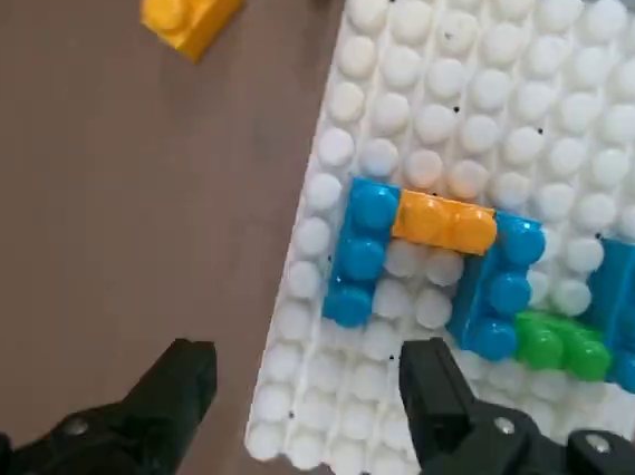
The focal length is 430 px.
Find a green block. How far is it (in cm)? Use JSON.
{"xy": [555, 341], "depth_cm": 26.8}
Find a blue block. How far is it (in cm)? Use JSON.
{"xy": [372, 210], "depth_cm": 25.9}
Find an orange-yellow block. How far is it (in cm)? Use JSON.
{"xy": [188, 9], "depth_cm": 27.6}
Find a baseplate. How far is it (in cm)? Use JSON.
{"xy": [490, 85], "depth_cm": 29.0}
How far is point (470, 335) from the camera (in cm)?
28.0
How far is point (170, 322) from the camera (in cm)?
34.5
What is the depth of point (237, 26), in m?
0.323
